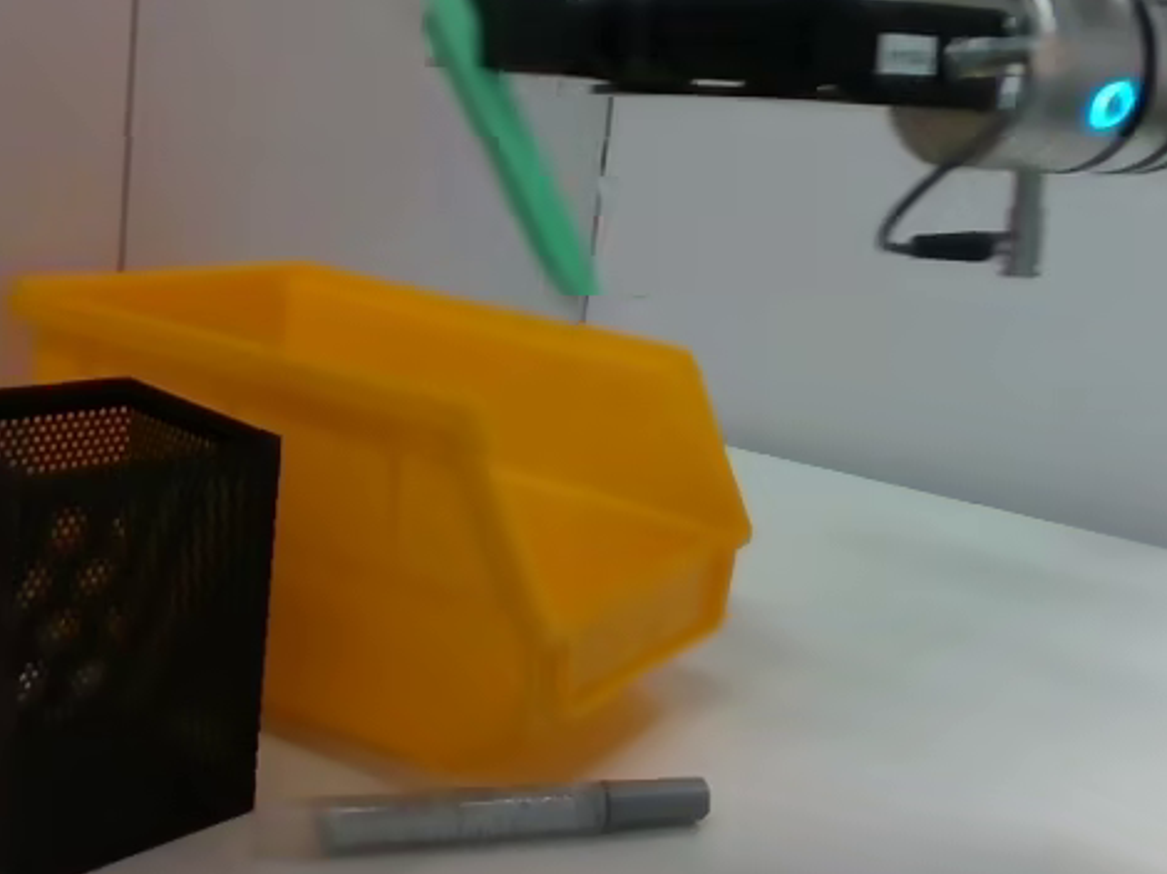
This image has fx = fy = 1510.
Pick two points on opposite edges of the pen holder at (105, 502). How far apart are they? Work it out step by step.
Actual size ≈ 13.2 cm
Edges: (111, 383), (111, 860)
Size in the image = 860 - 383 = 477 px
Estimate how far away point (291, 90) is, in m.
0.642
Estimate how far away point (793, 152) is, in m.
0.905
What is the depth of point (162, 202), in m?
0.585
